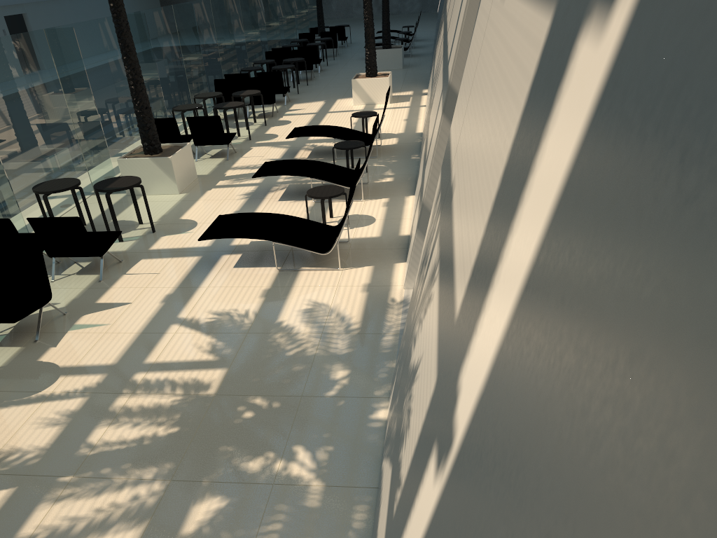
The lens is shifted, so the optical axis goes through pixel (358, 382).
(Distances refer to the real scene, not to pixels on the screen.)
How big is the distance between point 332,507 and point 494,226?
3105 mm

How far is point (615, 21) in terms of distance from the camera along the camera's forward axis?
36.5 inches

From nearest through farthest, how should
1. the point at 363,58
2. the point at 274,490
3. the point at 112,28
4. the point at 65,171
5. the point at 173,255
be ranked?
the point at 274,490, the point at 173,255, the point at 65,171, the point at 112,28, the point at 363,58

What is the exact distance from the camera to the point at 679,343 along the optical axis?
1.80ft

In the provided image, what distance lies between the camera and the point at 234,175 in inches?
460

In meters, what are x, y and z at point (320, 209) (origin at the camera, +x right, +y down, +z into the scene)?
(-0.61, -2.78, 9.77)

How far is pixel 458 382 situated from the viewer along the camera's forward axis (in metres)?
1.76

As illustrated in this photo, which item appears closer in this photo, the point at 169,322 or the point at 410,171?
the point at 169,322

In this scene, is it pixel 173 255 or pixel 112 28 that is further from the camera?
pixel 112 28

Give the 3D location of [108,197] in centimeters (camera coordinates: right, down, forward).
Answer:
(-357, -265, 874)

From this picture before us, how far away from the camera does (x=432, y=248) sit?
12.5 feet

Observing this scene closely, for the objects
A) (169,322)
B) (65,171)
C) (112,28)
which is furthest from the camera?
(112,28)

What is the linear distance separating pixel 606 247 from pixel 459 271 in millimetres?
1465

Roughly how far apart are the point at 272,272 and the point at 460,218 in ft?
18.4

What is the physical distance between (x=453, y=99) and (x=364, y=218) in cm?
343

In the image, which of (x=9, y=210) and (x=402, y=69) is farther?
(x=402, y=69)

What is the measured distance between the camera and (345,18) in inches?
1650

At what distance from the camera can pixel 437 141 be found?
20.5 ft

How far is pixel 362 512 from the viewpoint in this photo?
4348 millimetres

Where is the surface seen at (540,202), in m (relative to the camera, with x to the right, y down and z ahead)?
(0.35, -0.35, 1.18)

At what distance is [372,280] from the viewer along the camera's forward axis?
24.5 ft

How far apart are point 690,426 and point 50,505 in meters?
4.94

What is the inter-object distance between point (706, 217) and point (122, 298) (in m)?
7.74
